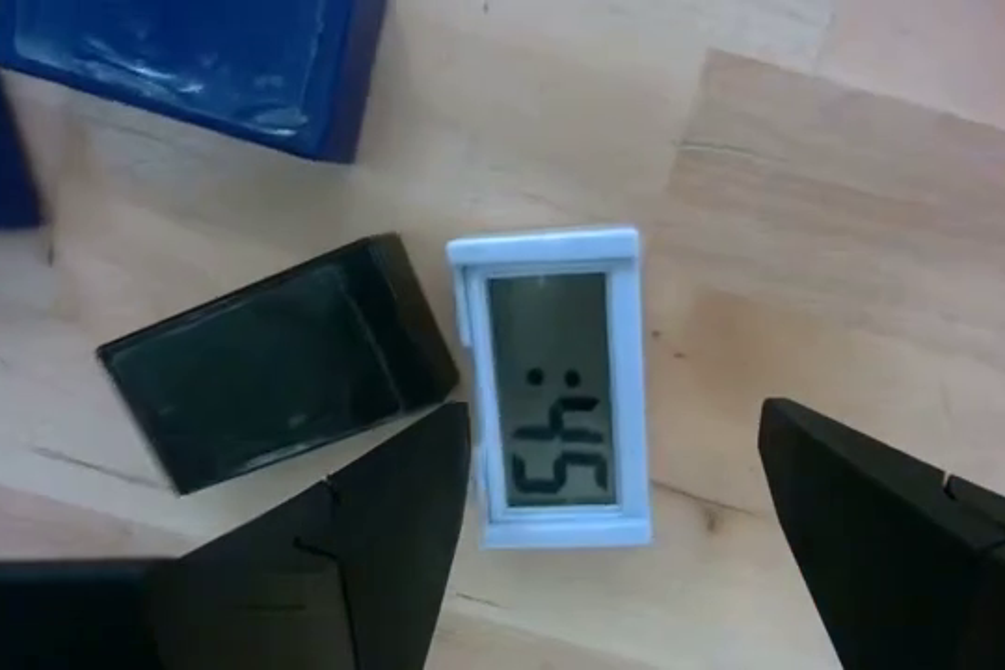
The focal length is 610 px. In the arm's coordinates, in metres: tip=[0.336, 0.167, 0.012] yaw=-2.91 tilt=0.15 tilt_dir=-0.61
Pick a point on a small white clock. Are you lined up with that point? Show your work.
Small white clock: at (548, 388)
Spot straight below the gripper: (632, 420)
Offset right in the image ≈ -0.017 m
Offset up in the image ≈ 0.006 m
Image right, in the arm's axes = (cos(yaw), sin(yaw)) = (cos(-2.91), sin(-2.91)) = (-0.973, -0.230)
Image up, in the arm's axes = (-sin(yaw), cos(yaw)) = (0.230, -0.973)
Move = offset right * image right + offset up * image up = -0.017 * (-0.973, -0.230) + 0.006 * (0.230, -0.973) = (0.018, -0.002) m
New position = tip + move = (0.336, 0.167) + (0.018, -0.002) = (0.354, 0.165) m
Distance to move = sqrt(0.018^2 + (-0.002)^2) = 0.018 m
Lined up (within 0.02 m)? 0.018 < 0.02, so yes
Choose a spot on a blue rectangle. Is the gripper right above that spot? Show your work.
Blue rectangle: at (194, 66)
Spot straight below the gripper: (632, 420)
Offset right in the image ≈ -0.077 m
Offset up in the image ≈ 0.064 m
Image right, in the arm's axes = (cos(yaw), sin(yaw)) = (cos(-2.91), sin(-2.91)) = (-0.973, -0.230)
Image up, in the arm's axes = (-sin(yaw), cos(yaw)) = (0.230, -0.973)
Move = offset right * image right + offset up * image up = -0.077 * (-0.973, -0.230) + 0.064 * (0.230, -0.973) = (0.090, -0.045) m
New position = tip + move = (0.336, 0.167) + (0.090, -0.045) = (0.426, 0.122) m
Distance to move = sqrt(0.090^2 + (-0.045)^2) = 0.101 m
Lined up (within 0.02 m)? 0.101 >= 0.02, so no
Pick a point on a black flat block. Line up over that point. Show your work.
Black flat block: at (259, 382)
Spot straight below the gripper: (632, 420)
Offset right in the image ≈ -0.072 m
Offset up in the image ≈ 0.007 m
Image right, in the arm's axes = (cos(yaw), sin(yaw)) = (cos(-2.91), sin(-2.91)) = (-0.973, -0.230)
Image up, in the arm's axes = (-sin(yaw), cos(yaw)) = (0.230, -0.973)
Move = offset right * image right + offset up * image up = -0.072 * (-0.973, -0.230) + 0.007 * (0.230, -0.973) = (0.072, 0.010) m
New position = tip + move = (0.336, 0.167) + (0.072, 0.010) = (0.408, 0.177) m
Distance to move = sqrt(0.072^2 + 0.010^2) = 0.073 m
Lined up before the move (within 0.02 m)? 0.073 >= 0.02, so no
